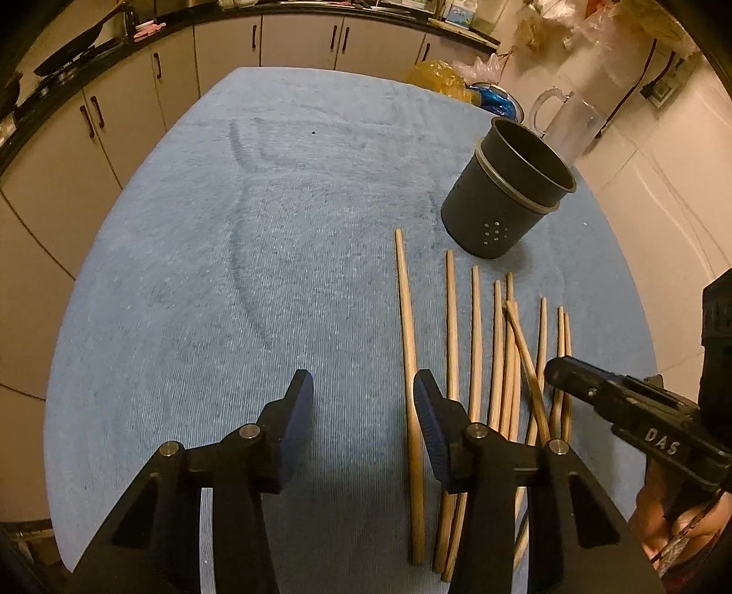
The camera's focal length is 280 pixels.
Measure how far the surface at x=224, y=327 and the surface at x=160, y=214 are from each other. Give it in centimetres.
12.4 centimetres
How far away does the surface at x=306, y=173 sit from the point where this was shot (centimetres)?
22.7 centimetres
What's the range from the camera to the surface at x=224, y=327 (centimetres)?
15.8 centimetres
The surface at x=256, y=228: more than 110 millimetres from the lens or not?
yep
